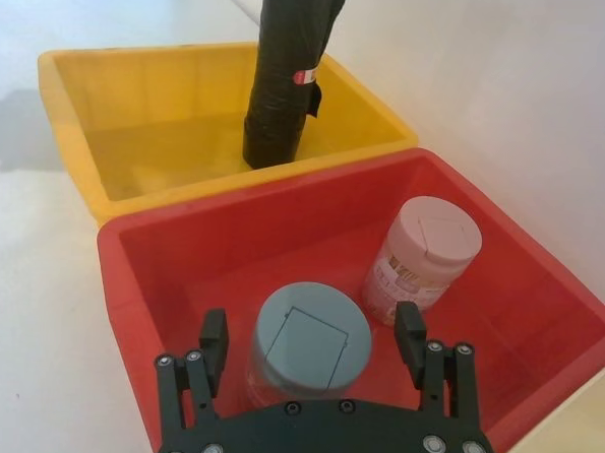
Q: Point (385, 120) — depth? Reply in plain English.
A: It's 32 centimeters away.
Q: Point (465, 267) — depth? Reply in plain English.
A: It's 22 centimeters away.
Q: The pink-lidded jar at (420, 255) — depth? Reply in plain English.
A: It's 22 centimeters away.
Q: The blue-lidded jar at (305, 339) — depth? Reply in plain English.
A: It's 16 centimeters away.
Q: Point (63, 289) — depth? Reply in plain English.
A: It's 24 centimeters away.
